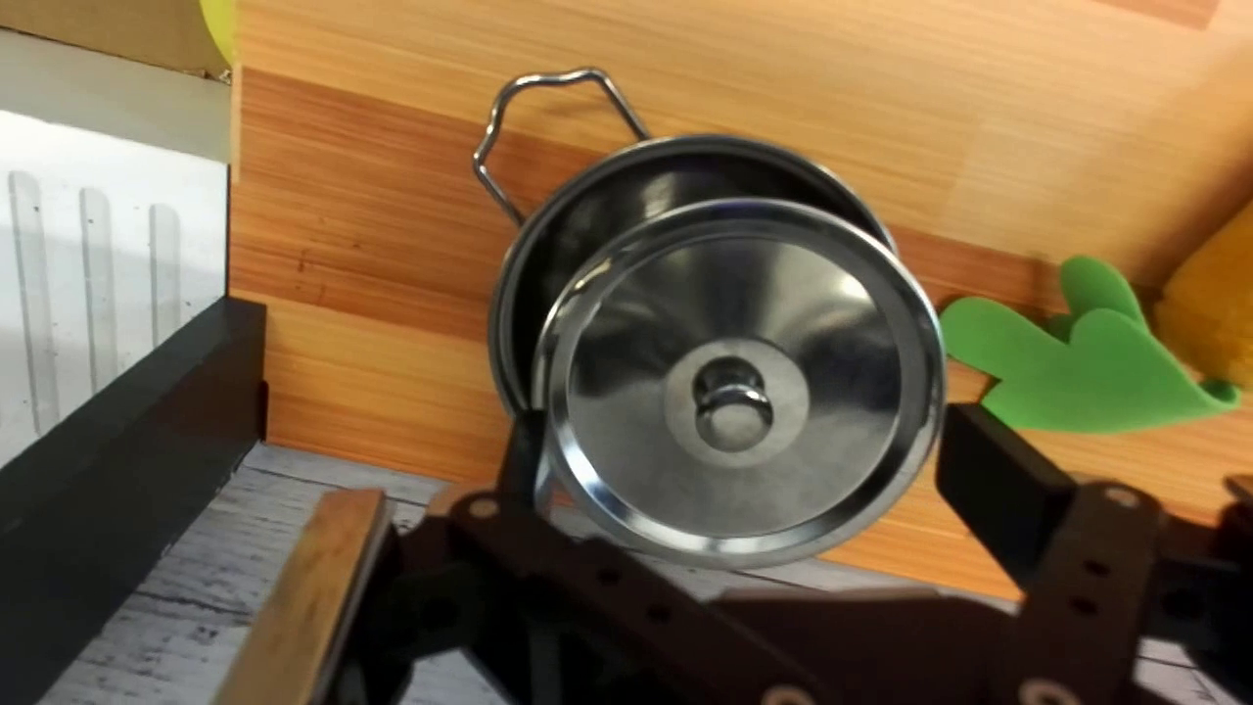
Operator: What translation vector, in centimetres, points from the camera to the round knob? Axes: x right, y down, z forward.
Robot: (2.2, 0.7, 15.2)
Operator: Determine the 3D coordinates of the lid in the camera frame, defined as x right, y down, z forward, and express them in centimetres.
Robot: (2.5, -0.1, 15.5)
